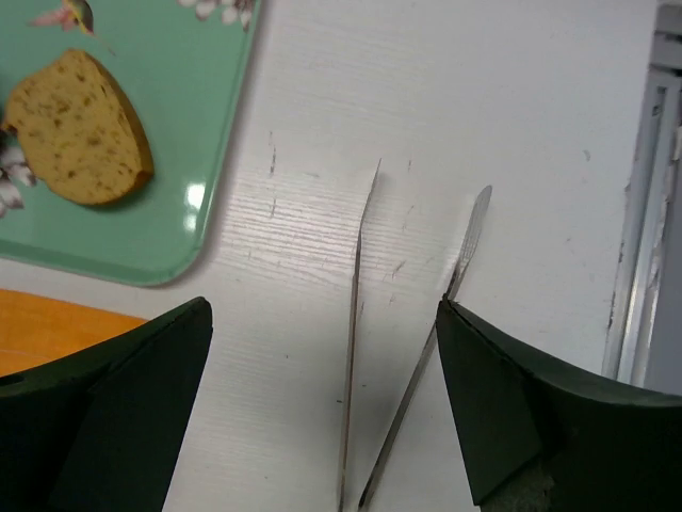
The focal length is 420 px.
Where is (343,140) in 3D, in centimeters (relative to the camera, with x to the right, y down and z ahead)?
(0.2, -9.5, 32.4)

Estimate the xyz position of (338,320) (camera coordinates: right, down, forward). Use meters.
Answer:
(-0.002, 0.044, 0.316)

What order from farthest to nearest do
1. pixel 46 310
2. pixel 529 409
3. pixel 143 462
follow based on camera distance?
1. pixel 46 310
2. pixel 143 462
3. pixel 529 409

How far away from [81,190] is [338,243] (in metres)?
0.188

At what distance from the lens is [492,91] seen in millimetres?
325

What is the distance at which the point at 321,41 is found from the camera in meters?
0.327

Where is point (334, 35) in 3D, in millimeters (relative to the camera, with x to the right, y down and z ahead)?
(-6, -179, 328)

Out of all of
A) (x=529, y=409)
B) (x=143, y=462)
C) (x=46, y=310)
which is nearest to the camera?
(x=529, y=409)

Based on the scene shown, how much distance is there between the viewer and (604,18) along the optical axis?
1.074 feet

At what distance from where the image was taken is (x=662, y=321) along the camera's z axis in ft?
1.074

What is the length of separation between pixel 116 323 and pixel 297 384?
143 millimetres

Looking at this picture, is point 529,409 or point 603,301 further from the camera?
point 603,301

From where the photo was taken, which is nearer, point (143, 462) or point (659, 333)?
point (143, 462)

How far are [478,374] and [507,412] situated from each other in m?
0.018

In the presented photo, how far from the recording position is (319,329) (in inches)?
12.44

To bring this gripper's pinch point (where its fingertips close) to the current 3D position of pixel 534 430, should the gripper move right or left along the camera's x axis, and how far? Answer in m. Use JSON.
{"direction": "right", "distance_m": 0.042}

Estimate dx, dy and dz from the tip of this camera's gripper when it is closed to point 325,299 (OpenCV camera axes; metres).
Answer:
(-0.006, 0.011, 0.168)

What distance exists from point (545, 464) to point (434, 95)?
305 mm

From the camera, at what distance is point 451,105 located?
0.324 m

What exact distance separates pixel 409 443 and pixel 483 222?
176mm

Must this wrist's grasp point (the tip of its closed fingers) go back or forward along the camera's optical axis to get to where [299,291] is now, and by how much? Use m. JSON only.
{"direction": "forward", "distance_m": 0.168}

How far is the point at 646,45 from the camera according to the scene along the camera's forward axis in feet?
1.072

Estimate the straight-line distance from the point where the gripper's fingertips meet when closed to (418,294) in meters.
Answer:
0.180

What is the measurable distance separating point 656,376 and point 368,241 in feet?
0.819

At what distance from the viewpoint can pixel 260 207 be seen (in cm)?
32.1

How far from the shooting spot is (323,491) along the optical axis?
310mm
